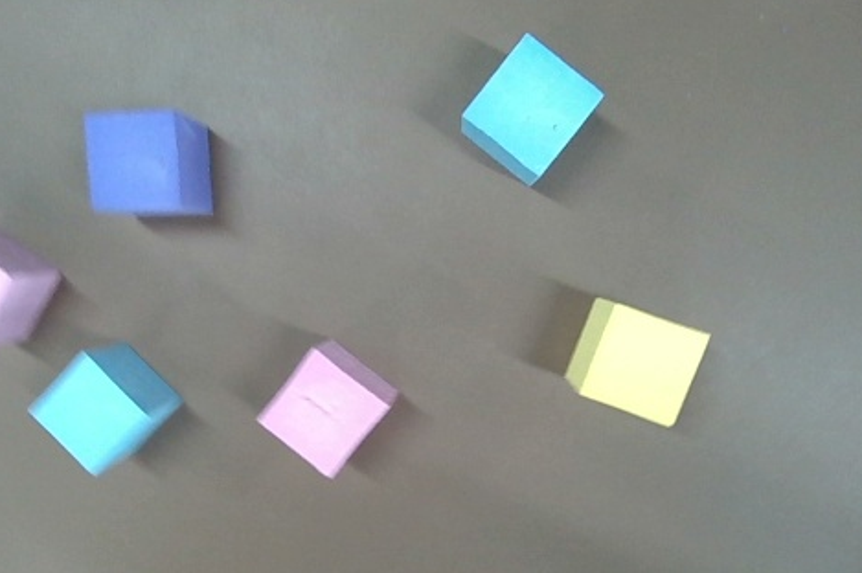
### open gripper how much for the purple block seen at (146, 153)?
a. 3.1in
b. 6.8in
a. 3.1in

### Is the width of the small pink matte foam cube seen at (335, 401) above 5.9in?
a. No
b. Yes
a. No

